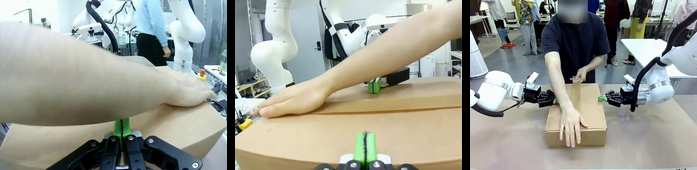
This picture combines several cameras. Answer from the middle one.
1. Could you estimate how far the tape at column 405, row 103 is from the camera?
25.8 centimeters.
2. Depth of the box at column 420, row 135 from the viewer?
17.3 centimeters.
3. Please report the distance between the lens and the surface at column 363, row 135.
14.1 centimeters.
